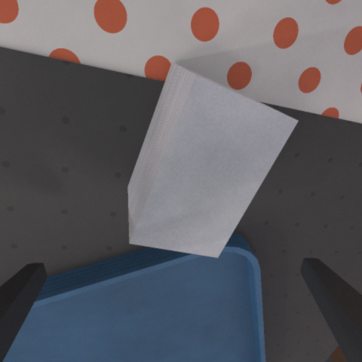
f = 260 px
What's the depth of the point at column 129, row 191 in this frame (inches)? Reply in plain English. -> From the viewpoint of this photo, the point at column 129, row 191 is 5.2 in away.
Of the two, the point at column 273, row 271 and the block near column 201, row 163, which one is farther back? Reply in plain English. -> Between the point at column 273, row 271 and the block near column 201, row 163, the greater distance from the camera belongs to the point at column 273, row 271.
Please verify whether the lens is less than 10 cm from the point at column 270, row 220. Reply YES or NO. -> NO
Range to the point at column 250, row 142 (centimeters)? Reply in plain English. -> In this image, the depth of the point at column 250, row 142 is roughly 9.2 cm.
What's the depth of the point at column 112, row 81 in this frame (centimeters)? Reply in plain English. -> The range from the camera to the point at column 112, row 81 is 11.6 cm.
